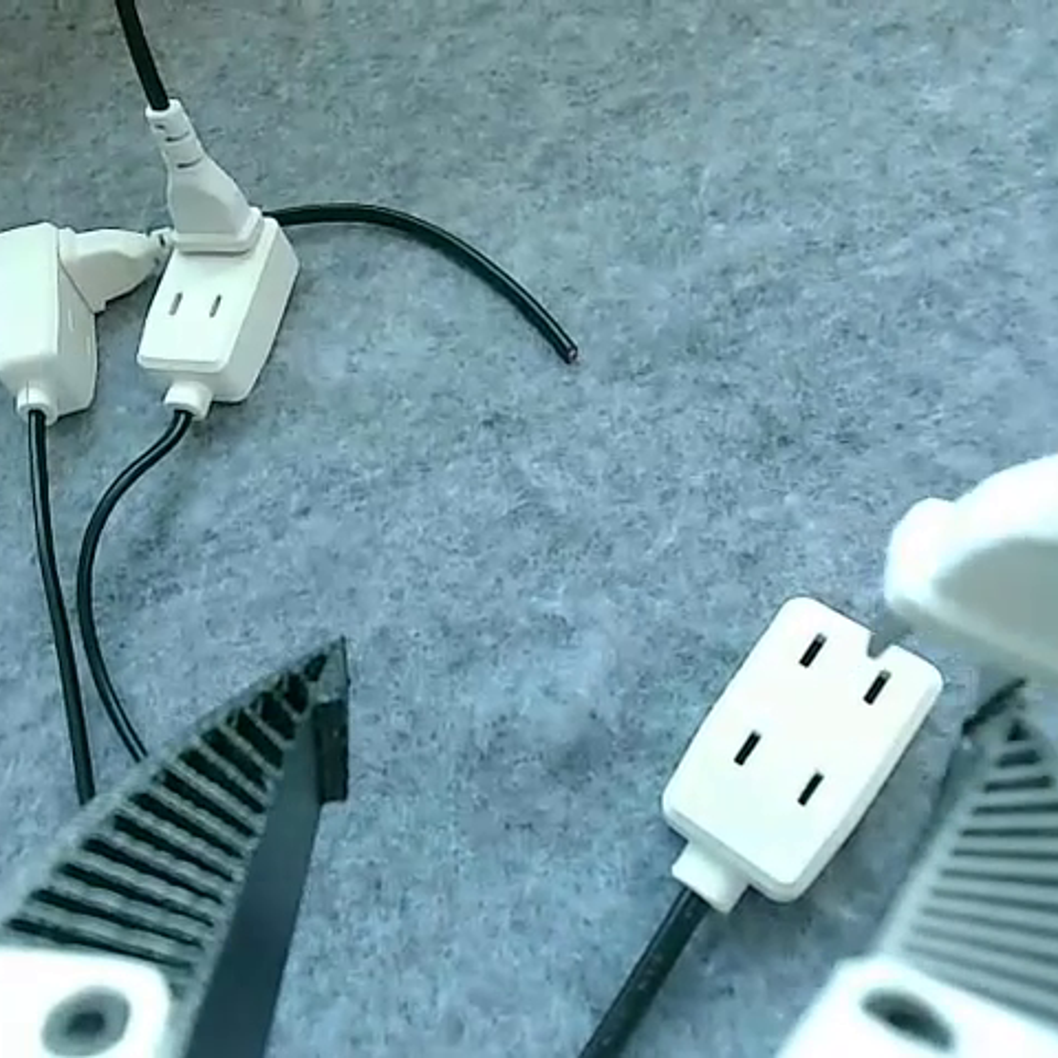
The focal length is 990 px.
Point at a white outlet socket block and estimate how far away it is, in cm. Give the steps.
Pixel: (796, 750)
Opposite edges: (721, 863), (870, 634)
Apparent span = √((870 − 721)² + (863 − 634)²) = 273 px
Actual span ≈ 4.9 cm
Distance from the camera = focal length × actual span / apparent span = 990 × 4.9 / 273 = 17.8 cm
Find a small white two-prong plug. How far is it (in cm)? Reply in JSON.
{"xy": [1008, 565], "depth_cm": 9.0}
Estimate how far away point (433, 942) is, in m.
0.197
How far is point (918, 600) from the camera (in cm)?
9.8
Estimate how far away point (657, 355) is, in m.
0.236
